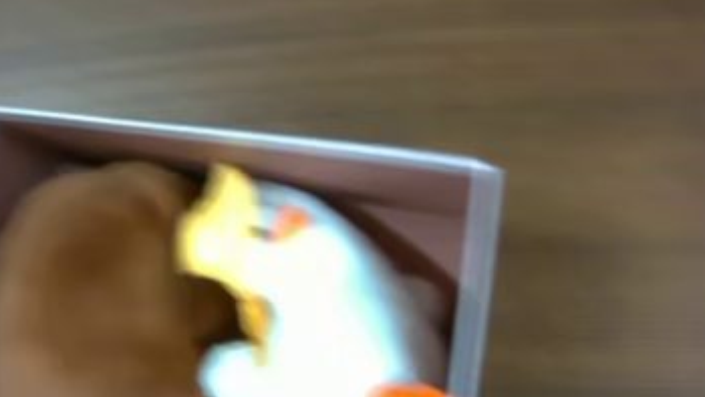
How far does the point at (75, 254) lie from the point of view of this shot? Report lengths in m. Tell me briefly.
Measured from the camera, the point at (75, 254) is 0.226m away.

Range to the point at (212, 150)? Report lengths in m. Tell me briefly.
Measured from the camera, the point at (212, 150) is 0.228m away.

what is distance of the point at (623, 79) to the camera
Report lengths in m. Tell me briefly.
From the viewpoint of this photo, the point at (623, 79) is 0.282m away.

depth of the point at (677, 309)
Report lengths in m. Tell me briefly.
Looking through the camera, the point at (677, 309) is about 0.261m away.

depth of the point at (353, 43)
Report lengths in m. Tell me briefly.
The point at (353, 43) sits 0.304m from the camera.

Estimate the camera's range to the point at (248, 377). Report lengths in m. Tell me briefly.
The point at (248, 377) lies at roughly 0.225m from the camera.

